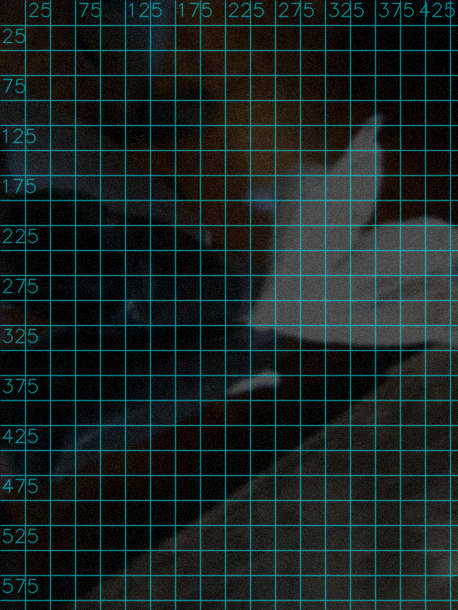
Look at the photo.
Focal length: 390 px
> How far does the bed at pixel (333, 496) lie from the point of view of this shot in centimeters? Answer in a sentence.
Measured from the camera, the bed at pixel (333, 496) is 35.6 centimeters away.
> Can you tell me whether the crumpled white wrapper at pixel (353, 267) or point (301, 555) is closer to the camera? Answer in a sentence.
In the depth comparison of the crumpled white wrapper at pixel (353, 267) and point (301, 555), the closer one is the crumpled white wrapper at pixel (353, 267).
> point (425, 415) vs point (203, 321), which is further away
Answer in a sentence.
Between point (425, 415) and point (203, 321), the more distant from the lens is point (425, 415).
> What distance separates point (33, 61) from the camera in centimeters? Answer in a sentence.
From the lens, point (33, 61) is about 64.1 centimeters away.
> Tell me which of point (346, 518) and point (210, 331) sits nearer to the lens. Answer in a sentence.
In the depth comparison of point (346, 518) and point (210, 331), the closer one is point (210, 331).
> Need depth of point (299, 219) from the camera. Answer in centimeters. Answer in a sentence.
Along the camera's viewing axis, point (299, 219) is 8.5 centimeters out.
